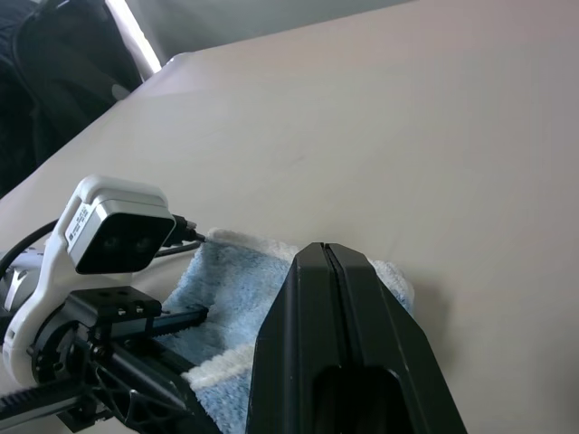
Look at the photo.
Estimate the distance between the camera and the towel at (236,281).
Approximately 0.234 metres.
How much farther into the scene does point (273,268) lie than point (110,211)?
0.058 metres more distance.
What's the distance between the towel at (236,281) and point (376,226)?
Close to 0.103 metres.
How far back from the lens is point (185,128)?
Approximately 0.507 metres.
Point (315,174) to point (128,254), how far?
0.175 metres or so.
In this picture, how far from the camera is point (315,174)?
Close to 0.314 metres.
